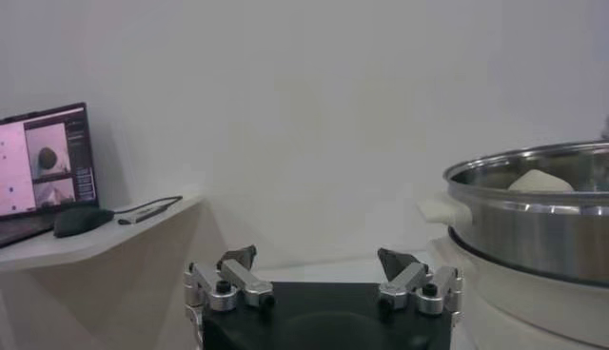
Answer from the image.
1. How far off is the point at (428, 125) from whoever took this picture?
About 677mm from the camera.
2. When you look at this picture and think about how far things are from the camera, which would you say is nearer, the point at (233, 53) or the point at (59, 266)?
Going with the point at (233, 53).
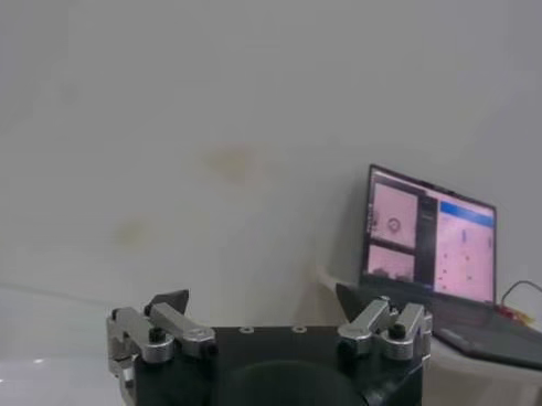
3. How far off is the point at (473, 161) from whoever took this picture?
About 915mm from the camera.
4. When you look at this picture and think about how far things are from the camera, which would you say is nearer, the point at (372, 39) or the point at (19, 354)?
Going with the point at (19, 354).
